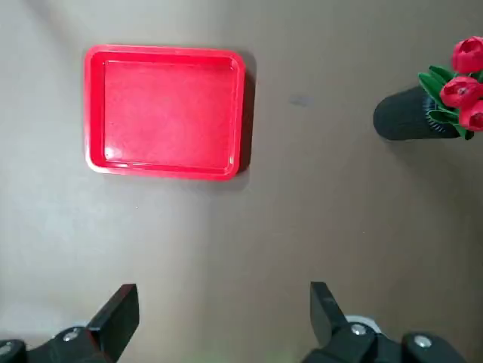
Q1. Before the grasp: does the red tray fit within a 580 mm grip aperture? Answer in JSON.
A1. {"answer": true}

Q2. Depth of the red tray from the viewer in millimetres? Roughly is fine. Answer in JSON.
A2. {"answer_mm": 631}

